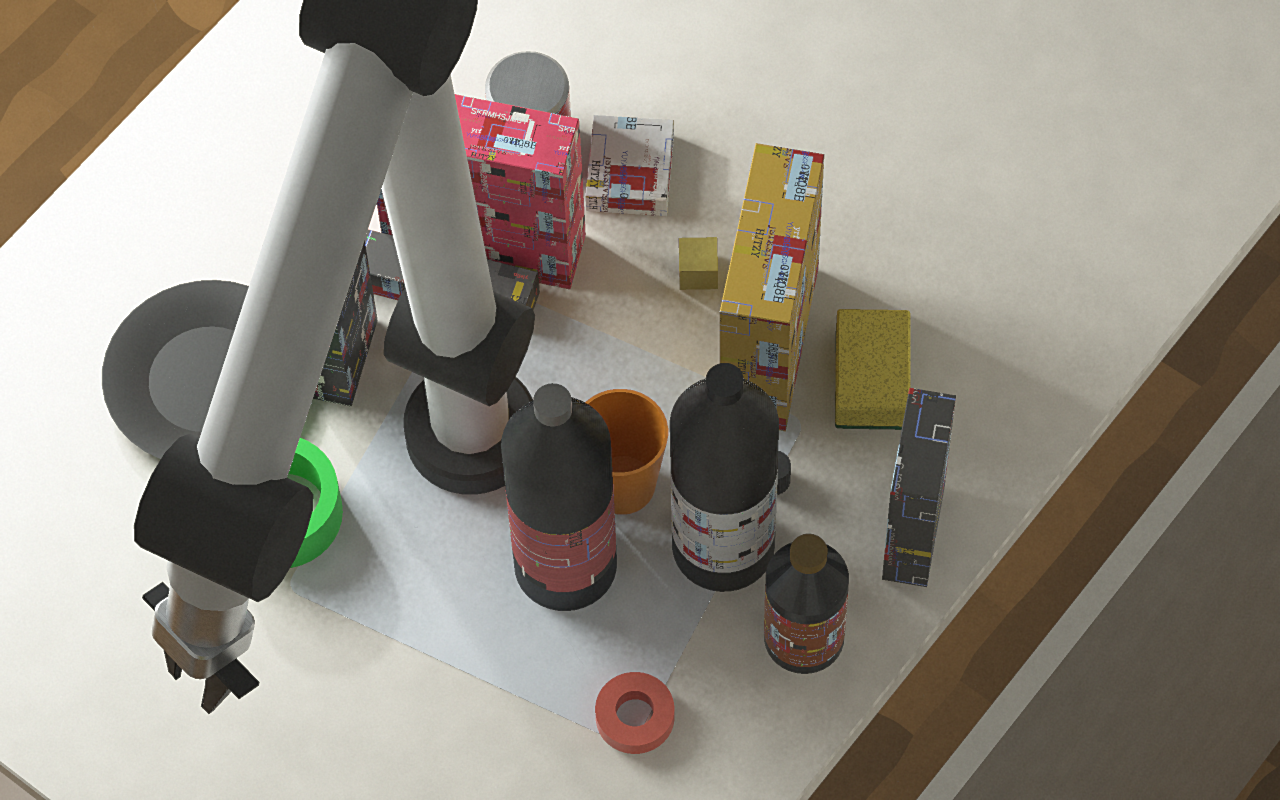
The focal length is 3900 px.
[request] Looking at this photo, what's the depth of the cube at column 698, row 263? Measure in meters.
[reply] 3.42 meters.
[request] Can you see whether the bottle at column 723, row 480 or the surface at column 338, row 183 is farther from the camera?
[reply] The bottle at column 723, row 480 is farther.
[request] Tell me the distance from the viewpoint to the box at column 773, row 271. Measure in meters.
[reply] Its depth is about 3.22 meters.
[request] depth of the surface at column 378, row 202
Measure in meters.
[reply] About 3.39 meters from the camera.
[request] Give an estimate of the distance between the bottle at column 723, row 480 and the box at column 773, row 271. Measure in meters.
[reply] That's roughly 0.20 meters.
